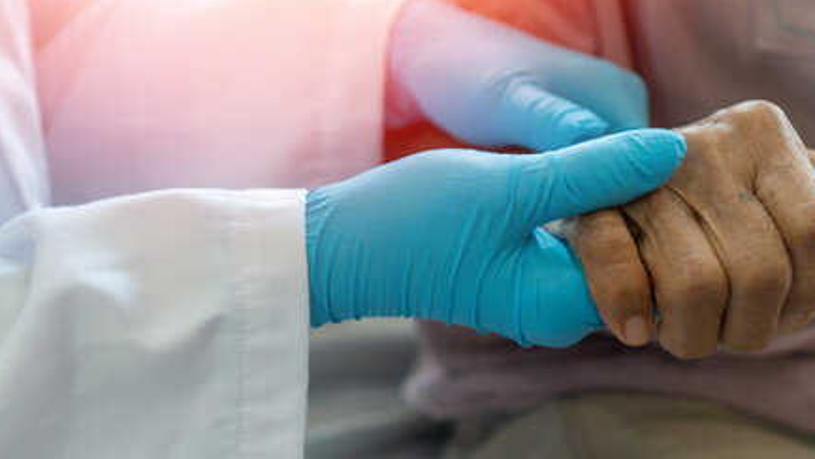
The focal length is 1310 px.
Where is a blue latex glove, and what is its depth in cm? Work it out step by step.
Location: (473, 236)
Opposite edges: (311, 273), (676, 168)
Size in the image = sqrt((676 - 311)^2 + (273 - 168)^2) = 380 px
Actual size: about 14.5 cm
Distance = focal length * actual size / size in the image = 1310 * 14.5 / 380 = 50.0 cm
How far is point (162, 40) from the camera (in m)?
0.664
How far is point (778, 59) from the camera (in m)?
0.629
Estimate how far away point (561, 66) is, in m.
0.624
